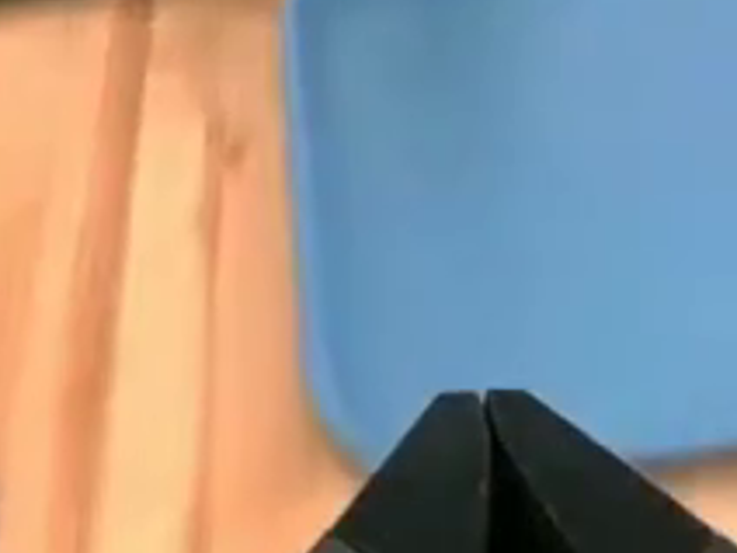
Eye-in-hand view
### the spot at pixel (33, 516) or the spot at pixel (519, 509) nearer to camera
The spot at pixel (519, 509).

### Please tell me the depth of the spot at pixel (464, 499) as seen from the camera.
About 80mm.

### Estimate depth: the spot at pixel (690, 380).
About 467mm.

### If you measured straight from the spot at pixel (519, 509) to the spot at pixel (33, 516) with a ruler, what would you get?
About 416mm.

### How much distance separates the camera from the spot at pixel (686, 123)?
About 545mm.

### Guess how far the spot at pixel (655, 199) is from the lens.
About 521mm.

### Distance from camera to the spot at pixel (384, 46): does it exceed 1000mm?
No.

